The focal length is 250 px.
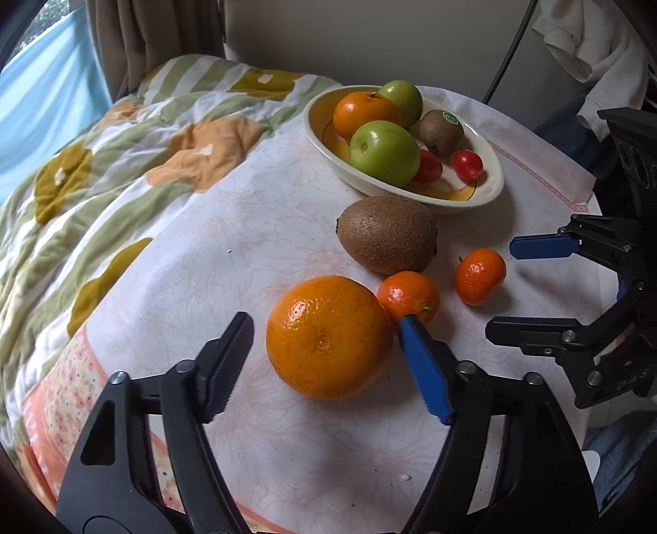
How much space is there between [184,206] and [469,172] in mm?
438

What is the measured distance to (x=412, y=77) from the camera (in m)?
0.675

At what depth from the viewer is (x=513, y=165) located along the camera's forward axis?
0.268 m

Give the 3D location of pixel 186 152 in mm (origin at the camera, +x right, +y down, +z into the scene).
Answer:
(-316, -223, 475)

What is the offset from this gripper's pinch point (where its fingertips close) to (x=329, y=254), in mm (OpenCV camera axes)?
(2, -33, 35)

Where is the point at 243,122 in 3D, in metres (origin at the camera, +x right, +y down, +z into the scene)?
(-0.197, -0.304, 0.516)

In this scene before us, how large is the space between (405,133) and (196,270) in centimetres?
17.5

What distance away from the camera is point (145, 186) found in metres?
0.403

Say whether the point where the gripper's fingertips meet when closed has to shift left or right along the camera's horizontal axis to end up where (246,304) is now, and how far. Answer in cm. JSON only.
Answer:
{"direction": "left", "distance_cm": 4.7}

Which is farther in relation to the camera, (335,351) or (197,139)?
(197,139)

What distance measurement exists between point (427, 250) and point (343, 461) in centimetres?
12.8

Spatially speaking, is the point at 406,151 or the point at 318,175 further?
the point at 318,175

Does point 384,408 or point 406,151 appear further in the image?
point 406,151

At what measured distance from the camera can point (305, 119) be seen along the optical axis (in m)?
0.191

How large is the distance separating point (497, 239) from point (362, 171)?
5.40 inches

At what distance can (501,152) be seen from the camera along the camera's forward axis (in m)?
0.280

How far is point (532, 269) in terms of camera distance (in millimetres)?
177

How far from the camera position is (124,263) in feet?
1.050

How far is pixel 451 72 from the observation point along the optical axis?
1.925 feet

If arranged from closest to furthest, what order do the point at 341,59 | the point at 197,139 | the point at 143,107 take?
1. the point at 197,139
2. the point at 143,107
3. the point at 341,59

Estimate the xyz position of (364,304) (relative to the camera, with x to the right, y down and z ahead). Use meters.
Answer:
(0.015, 0.022, 0.103)

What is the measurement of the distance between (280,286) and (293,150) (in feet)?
0.449

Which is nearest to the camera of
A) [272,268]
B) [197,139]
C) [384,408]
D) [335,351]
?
[335,351]

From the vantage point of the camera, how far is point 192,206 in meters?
0.189

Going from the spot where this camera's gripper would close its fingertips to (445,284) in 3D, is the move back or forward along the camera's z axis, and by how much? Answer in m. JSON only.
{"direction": "forward", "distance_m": 0.031}

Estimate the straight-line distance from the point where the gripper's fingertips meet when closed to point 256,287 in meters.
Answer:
0.048

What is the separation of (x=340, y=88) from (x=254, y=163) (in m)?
0.129
